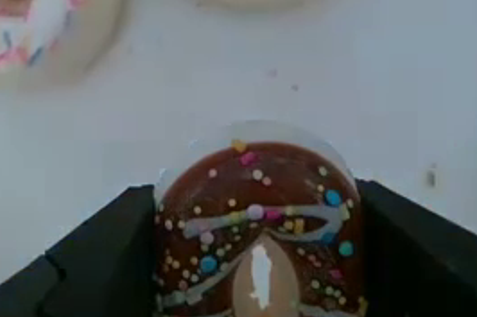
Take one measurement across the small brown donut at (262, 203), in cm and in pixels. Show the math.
Physical size ≈ 3.2 cm
Edges: (155, 276), (363, 276)
Size in pixels = 363 − 155 = 208 px
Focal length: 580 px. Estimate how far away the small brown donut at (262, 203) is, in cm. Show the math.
Depth = focal length × physical size ÷ size in pixels = 580 × 3.2 ÷ 208 = 8.9 cm
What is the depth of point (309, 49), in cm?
14.3
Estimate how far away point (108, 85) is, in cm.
14.6
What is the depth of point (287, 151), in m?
0.088
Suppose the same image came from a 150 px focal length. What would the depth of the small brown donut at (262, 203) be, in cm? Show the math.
Depth = focal length × physical size ÷ size in pixels = 150 × 3.2 ÷ 208 = 2.3 cm
